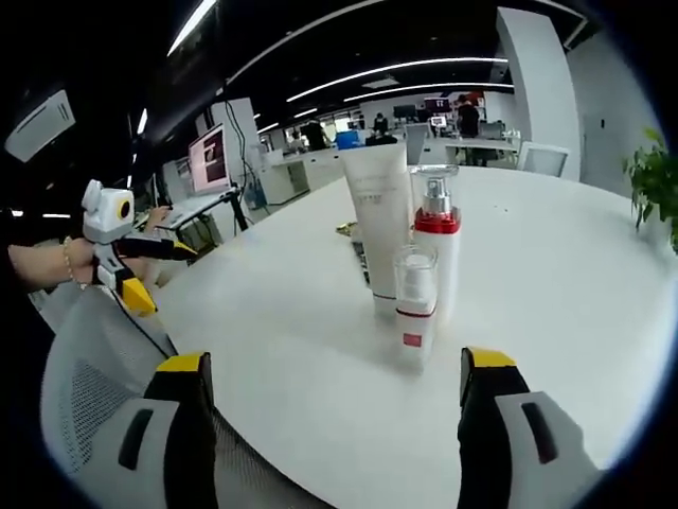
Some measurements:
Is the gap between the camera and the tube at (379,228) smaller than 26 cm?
yes

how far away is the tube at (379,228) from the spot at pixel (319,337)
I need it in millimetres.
145

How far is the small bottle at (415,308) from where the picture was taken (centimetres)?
14.4

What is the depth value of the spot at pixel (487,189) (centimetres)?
56.5

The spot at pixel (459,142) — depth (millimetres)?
2095

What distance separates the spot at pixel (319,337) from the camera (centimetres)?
25.3

